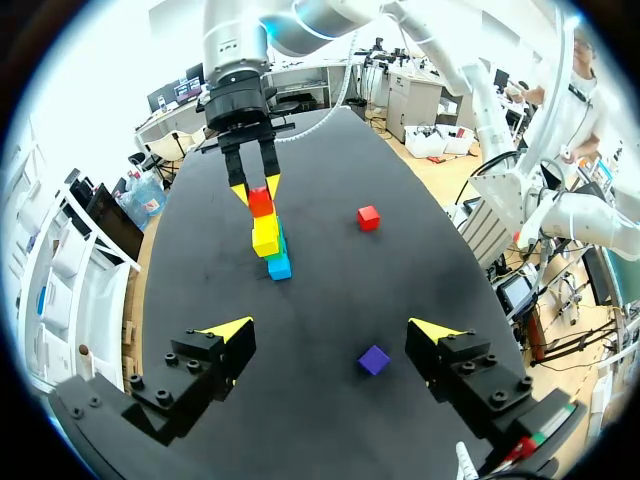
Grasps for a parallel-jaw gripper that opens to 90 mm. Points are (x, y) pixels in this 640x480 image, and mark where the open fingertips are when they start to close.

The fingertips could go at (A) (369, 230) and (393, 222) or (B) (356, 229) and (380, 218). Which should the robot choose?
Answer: B

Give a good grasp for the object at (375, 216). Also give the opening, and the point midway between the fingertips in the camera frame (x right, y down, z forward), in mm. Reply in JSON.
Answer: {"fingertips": [[349, 229], [381, 212]], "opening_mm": 76, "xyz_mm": [68, -45, 388]}

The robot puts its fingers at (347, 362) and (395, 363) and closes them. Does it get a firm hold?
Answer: Yes

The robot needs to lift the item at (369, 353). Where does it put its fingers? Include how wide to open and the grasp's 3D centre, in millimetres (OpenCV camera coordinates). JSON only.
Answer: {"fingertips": [[358, 374], [385, 347]], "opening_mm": 54, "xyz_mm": [58, 160, 252]}

